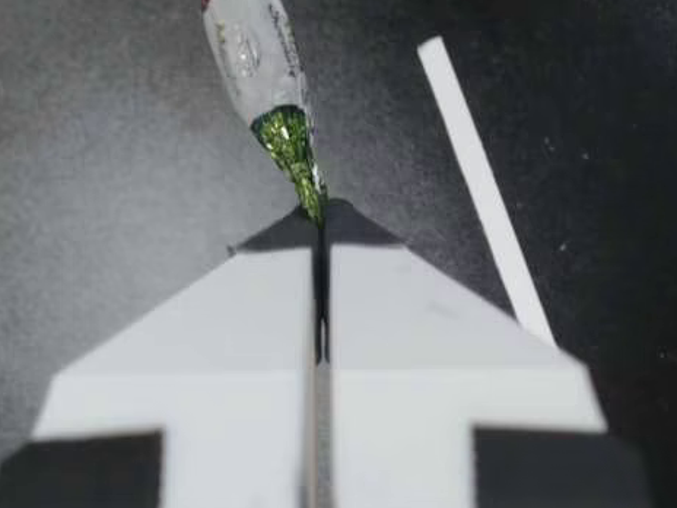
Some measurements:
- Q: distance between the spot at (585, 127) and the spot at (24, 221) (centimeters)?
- 22.4 cm
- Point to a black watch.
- I can't answer that: there isn't a black watch in the photo.
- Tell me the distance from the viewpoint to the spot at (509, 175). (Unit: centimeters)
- 31.5 cm
